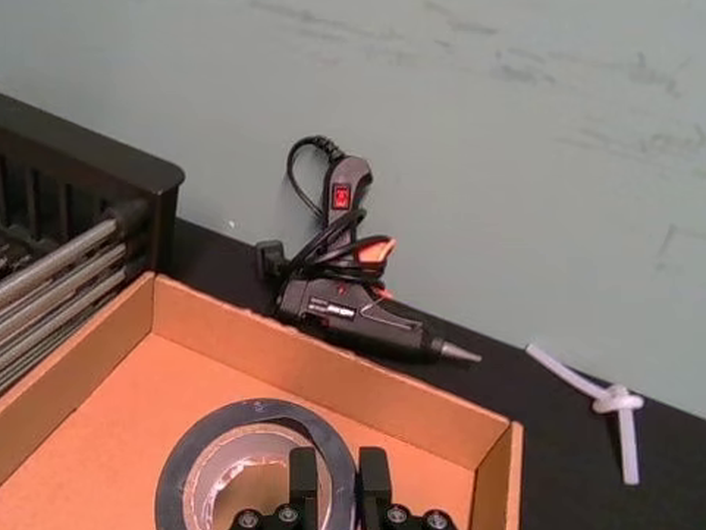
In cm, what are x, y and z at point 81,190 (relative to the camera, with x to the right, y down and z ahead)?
(-14.0, -3.9, 29.1)

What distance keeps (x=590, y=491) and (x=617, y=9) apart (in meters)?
0.24

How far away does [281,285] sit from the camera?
13.55 inches

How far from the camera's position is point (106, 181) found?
0.915 feet

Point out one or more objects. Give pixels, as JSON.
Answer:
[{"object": "white zip tie", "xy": [608, 404]}]

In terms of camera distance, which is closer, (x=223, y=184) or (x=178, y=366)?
(x=178, y=366)

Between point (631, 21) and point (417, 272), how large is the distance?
179mm

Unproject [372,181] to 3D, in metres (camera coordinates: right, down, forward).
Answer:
(0.011, -0.050, 0.351)

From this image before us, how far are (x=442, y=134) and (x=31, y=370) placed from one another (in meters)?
0.24

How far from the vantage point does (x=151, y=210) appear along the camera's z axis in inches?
10.91

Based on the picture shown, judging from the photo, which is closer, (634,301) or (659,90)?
(659,90)

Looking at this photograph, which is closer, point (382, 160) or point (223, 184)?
point (382, 160)

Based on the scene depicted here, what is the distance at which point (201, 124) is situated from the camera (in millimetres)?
379

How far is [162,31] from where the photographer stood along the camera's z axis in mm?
357

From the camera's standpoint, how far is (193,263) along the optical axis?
0.38 meters

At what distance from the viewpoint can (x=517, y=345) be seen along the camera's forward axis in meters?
0.39

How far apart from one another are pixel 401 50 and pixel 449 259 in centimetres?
12.8

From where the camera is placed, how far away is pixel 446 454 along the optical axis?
29.2 cm
